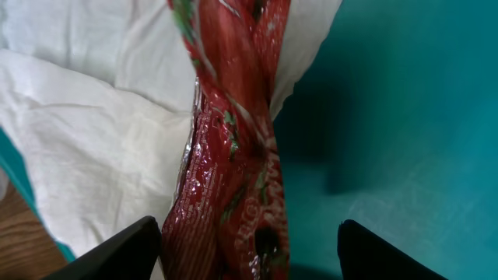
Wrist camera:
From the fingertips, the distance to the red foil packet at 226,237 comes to 21 mm.
